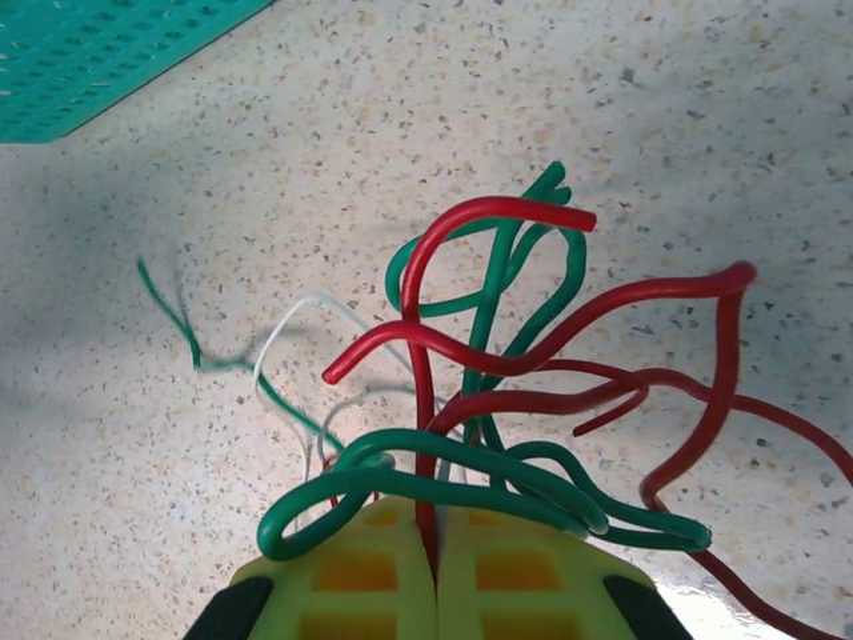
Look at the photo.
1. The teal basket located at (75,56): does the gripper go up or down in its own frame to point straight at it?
up
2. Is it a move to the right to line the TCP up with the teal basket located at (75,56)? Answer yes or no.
no
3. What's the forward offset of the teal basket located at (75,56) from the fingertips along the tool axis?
15.6 cm
